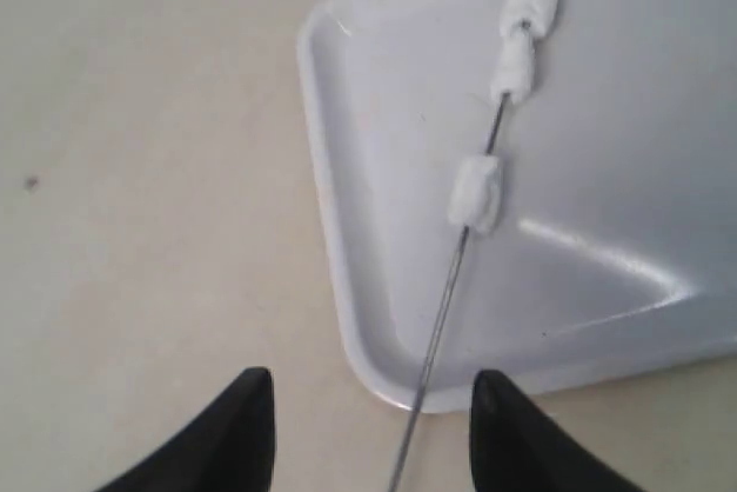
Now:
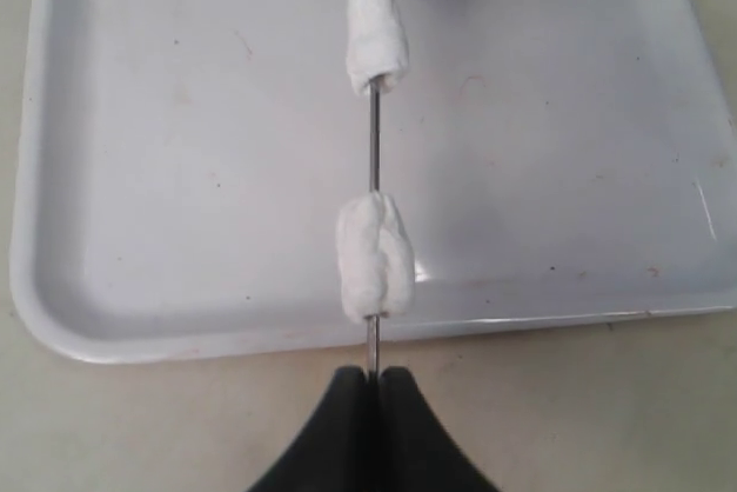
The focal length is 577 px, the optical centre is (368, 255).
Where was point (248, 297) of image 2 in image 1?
[542, 333]
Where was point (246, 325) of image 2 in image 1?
[548, 360]
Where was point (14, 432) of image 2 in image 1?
[373, 478]
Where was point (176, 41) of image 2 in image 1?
[420, 114]
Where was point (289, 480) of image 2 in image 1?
on the gripper
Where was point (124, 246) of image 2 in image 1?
[421, 304]
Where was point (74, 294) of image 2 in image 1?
[393, 353]
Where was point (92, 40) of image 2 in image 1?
[353, 133]
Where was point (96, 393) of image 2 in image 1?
[430, 438]
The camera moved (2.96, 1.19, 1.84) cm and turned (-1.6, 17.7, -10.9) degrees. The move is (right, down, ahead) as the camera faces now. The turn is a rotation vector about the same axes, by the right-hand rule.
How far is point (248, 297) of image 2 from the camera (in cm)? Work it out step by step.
Same point in image 1: (542, 333)
Lens distortion: small
With the camera's turn undone = (542, 333) rotated by (1.6, -17.7, 10.9) degrees = (344, 327)
Disparity in x = 344 - 248 = 96 px
Pixels from centre = 344 - 368 = -24 px
Depth = (focal length * move right - pixels from centre * move ahead) / disparity = (577 * 2.96 - (-24) * 1.84) / 96 = (1707.92 - (-44.16)) / 96 = 1752.08 / 96 = 18.3 cm
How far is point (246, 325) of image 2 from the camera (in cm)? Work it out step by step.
Same point in image 1: (548, 360)
Lens distortion: small
With the camera's turn undone = (548, 360) rotated by (1.6, -17.7, 10.9) degrees = (345, 354)
Disparity in x = 345 - 246 = 99 px
Pixels from centre = 345 - 368 = -23 px
Depth = (focal length * move right - pixels from centre * move ahead) / disparity = (577 * 2.96 - (-23) * 1.84) / 99 = (1707.92 - (-42.32)) / 99 = 1750.24 / 99 = 17.7 cm
